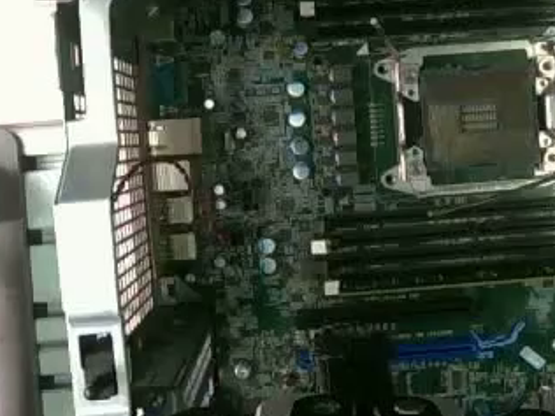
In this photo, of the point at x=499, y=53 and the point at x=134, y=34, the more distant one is the point at x=499, y=53.
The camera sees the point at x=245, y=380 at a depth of 36.4 centimetres.
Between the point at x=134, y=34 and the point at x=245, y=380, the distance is 18.3 centimetres.
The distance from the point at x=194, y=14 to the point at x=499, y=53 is 15.6 centimetres.
